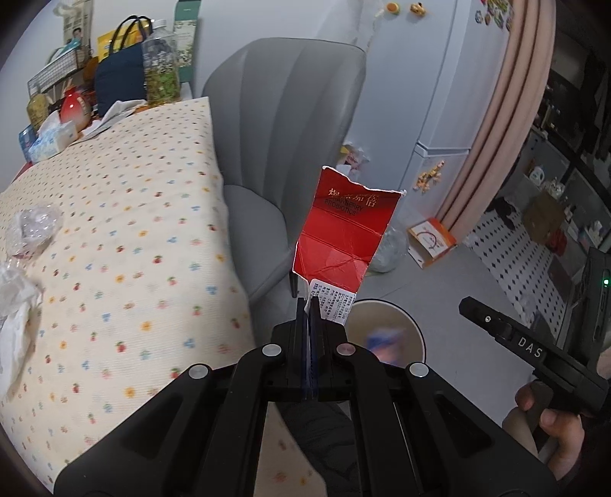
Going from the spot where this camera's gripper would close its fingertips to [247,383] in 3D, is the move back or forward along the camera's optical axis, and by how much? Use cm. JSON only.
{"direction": "back", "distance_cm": 7.0}

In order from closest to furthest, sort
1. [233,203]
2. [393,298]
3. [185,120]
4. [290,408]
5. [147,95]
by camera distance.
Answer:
[290,408] < [185,120] < [147,95] < [233,203] < [393,298]

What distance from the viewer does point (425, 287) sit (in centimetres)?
105.7

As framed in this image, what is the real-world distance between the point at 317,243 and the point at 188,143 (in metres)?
0.27

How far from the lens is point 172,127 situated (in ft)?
1.05

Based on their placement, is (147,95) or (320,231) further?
(147,95)

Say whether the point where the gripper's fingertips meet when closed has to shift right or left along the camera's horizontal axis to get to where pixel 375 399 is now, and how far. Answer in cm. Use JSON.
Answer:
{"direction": "right", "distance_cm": 2.0}

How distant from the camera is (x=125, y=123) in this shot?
1.091ft

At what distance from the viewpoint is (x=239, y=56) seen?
488mm

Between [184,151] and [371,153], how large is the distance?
3.076 feet

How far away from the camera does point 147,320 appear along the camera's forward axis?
126 millimetres

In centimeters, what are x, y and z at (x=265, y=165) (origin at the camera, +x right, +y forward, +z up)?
(-11.0, 62.6, 22.0)

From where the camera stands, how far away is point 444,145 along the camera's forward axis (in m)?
0.78

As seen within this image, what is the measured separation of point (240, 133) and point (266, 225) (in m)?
0.28

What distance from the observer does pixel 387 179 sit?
99.0 cm

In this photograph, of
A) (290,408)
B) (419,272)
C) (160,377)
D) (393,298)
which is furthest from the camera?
(419,272)

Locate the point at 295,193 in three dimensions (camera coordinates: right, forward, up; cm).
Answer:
(-2.3, 53.7, 11.9)

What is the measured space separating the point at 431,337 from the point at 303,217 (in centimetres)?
83.6

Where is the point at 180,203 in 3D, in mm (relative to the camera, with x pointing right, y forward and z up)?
(-119, 199, 39)

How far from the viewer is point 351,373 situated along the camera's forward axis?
0.07m

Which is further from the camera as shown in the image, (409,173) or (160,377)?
(409,173)

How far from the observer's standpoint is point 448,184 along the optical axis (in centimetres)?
104.4

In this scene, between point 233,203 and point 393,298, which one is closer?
point 233,203

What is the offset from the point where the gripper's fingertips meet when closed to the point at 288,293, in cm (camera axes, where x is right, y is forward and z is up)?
(-6.9, 84.0, -17.1)

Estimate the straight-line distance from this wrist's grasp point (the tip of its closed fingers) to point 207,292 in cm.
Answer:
6.9

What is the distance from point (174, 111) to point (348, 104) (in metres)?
0.34

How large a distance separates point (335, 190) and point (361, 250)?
0.04 m
